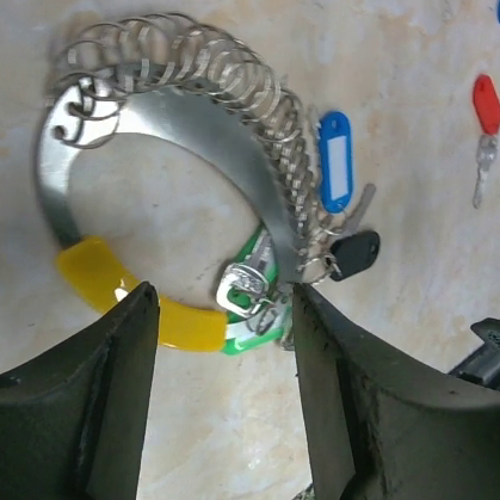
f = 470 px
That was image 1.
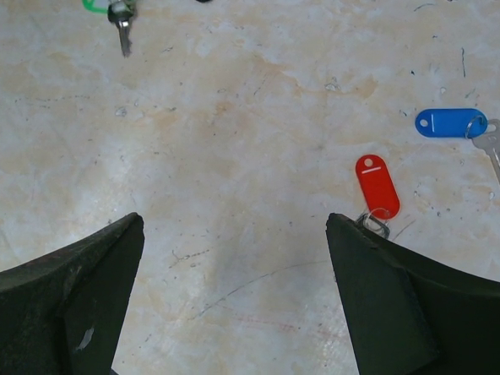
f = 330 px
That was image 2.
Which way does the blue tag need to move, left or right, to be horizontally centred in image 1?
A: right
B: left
B

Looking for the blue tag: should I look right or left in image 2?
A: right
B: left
A

